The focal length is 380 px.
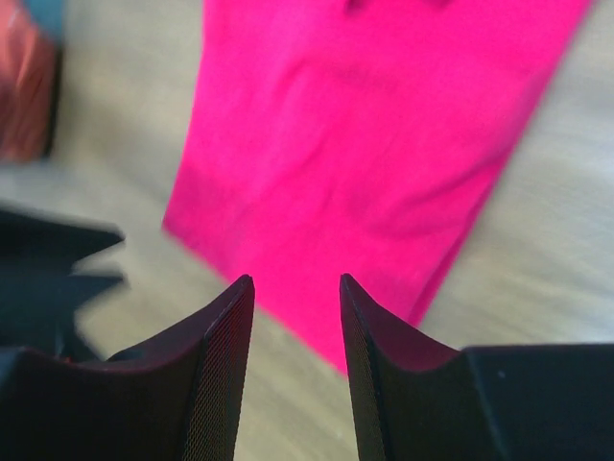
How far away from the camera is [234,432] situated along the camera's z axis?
0.344 feet

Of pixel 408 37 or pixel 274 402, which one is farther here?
pixel 274 402

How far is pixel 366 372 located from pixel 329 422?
227mm

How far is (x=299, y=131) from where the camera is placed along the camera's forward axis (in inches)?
9.66

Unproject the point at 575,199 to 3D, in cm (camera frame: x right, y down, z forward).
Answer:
(12.4, -1.6, 17.4)

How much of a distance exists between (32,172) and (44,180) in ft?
0.11

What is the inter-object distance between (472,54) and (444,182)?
0.210 ft

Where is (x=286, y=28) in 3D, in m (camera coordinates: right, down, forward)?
(-0.014, -0.130, 0.238)

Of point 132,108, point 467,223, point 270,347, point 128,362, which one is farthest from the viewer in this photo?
point 132,108

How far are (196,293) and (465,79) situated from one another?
260 mm

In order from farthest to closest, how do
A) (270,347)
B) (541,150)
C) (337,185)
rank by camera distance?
(270,347) → (337,185) → (541,150)

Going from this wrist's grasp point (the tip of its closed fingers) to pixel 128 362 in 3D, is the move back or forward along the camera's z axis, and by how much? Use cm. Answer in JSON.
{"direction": "back", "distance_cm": 8.1}

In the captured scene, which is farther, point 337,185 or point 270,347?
point 270,347

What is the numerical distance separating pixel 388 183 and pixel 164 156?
202mm

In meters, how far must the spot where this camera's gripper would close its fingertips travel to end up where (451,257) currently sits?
0.10

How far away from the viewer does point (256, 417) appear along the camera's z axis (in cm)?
31.2

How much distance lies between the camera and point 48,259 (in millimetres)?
210

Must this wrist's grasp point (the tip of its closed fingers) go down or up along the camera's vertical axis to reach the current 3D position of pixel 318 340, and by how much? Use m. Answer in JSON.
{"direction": "down", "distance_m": 0.056}

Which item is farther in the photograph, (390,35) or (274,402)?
(274,402)

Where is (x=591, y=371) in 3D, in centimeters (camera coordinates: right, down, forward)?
(2.4, 1.2, 3.2)

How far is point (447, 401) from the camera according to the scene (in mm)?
38

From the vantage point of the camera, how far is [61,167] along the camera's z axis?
0.42 meters

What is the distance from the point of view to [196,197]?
1.016 feet

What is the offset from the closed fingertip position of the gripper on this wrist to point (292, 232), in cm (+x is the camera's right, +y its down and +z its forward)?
(-0.6, -2.0, 11.5)

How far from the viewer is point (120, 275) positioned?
20.9 cm

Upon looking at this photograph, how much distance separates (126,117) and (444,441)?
376 millimetres

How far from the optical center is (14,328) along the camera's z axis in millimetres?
194
